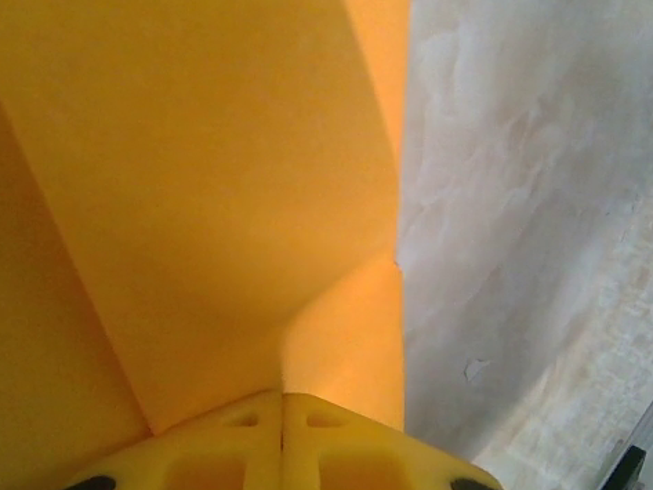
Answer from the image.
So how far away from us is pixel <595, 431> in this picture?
32.1 cm
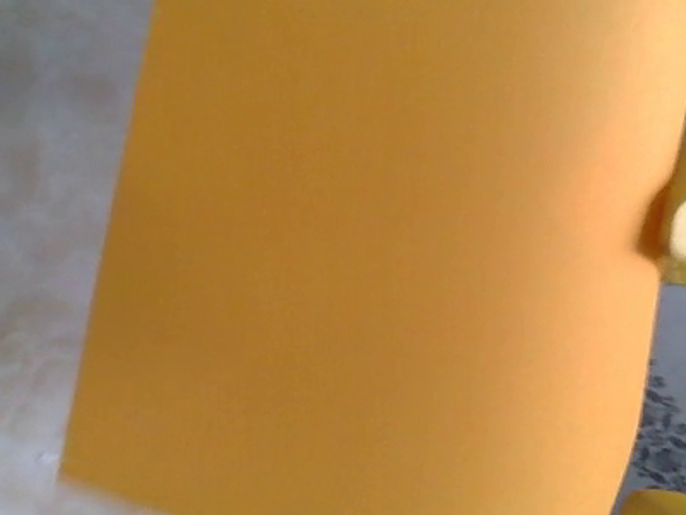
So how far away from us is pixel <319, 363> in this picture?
14.1 cm
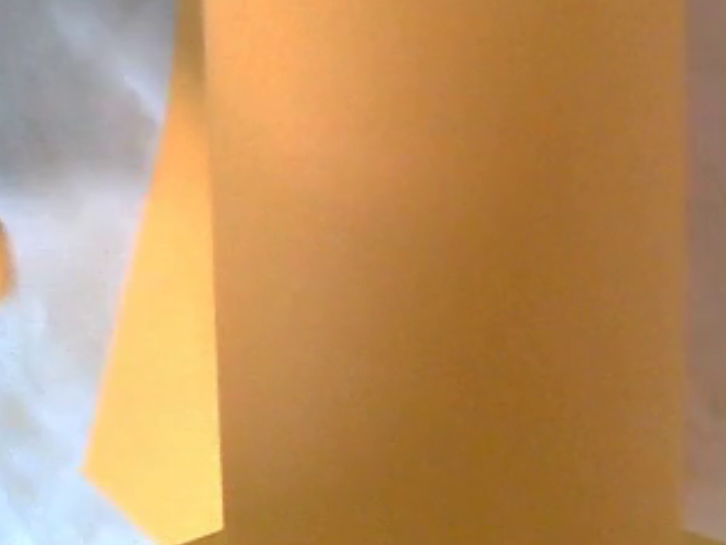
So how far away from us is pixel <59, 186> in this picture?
19.5 cm
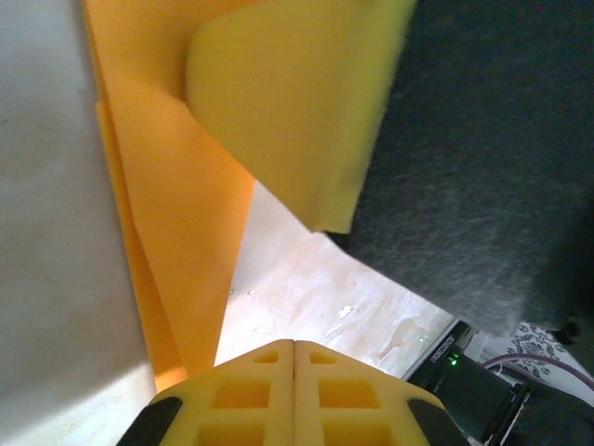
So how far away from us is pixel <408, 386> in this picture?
6.9 cm
